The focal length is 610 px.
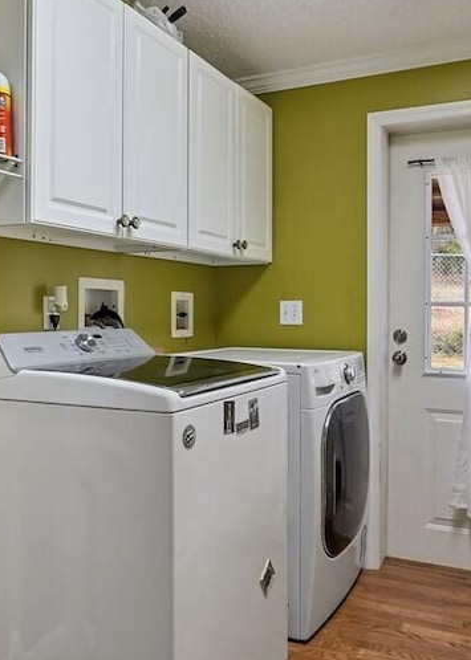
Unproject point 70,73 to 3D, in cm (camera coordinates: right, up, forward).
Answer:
(-44, 69, 171)

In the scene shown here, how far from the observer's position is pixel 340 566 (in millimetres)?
2361

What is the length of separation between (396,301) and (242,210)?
0.85 metres

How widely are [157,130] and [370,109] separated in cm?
119

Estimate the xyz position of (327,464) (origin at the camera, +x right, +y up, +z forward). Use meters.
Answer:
(0.34, -0.49, 2.19)

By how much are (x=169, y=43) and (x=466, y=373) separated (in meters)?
1.81

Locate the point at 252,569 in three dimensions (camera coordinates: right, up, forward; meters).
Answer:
(0.05, -0.69, 1.72)

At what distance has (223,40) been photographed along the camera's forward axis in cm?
264

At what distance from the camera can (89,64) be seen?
1.77 m

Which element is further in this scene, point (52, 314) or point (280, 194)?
point (280, 194)

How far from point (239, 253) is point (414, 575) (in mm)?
1636

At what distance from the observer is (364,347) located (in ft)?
9.13

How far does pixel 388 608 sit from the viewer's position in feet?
7.77

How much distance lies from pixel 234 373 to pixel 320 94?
5.63 ft

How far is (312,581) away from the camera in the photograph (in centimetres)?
213

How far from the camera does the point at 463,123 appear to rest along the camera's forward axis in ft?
8.89

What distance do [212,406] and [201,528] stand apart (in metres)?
0.30

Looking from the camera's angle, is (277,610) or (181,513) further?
(277,610)

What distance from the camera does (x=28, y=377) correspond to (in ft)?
5.16

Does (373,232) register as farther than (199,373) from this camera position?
Yes

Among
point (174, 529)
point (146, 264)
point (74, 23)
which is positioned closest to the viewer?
point (174, 529)

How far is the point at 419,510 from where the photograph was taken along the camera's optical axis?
2.81m

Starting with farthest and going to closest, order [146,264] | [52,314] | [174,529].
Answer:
[146,264] → [52,314] → [174,529]
